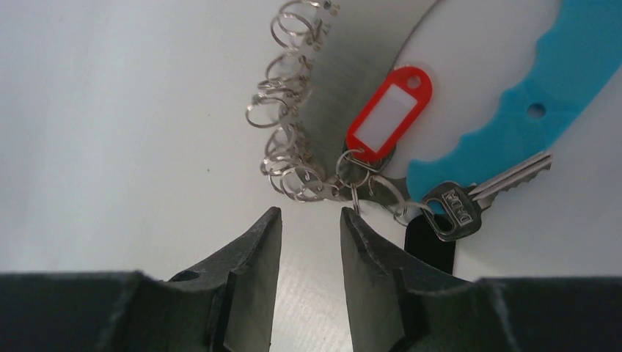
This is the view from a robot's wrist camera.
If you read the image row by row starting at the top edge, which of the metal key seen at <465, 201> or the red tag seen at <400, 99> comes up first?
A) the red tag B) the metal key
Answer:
A
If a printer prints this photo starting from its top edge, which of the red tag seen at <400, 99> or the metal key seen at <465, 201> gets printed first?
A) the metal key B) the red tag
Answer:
B
